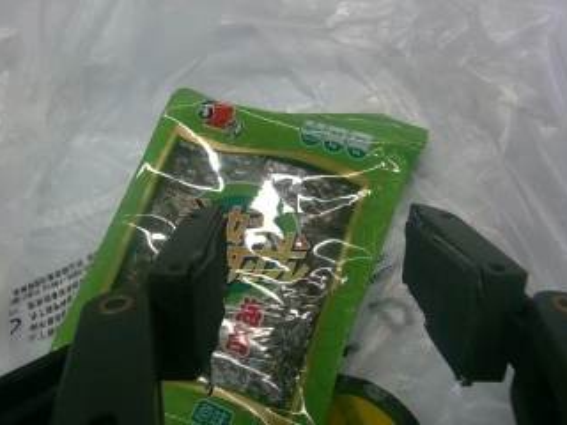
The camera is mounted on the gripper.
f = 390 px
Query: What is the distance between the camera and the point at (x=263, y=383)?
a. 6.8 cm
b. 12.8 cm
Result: b.
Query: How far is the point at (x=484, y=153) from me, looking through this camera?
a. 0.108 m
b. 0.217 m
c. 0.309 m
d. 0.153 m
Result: d.
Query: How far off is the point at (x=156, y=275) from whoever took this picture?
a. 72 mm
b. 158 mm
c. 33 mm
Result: a.
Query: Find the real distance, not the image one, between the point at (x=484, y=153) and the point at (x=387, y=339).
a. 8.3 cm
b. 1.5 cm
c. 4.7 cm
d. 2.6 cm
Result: a.
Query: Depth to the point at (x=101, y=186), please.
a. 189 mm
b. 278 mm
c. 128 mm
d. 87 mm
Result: a.
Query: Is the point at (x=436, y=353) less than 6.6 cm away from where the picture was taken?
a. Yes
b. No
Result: b.
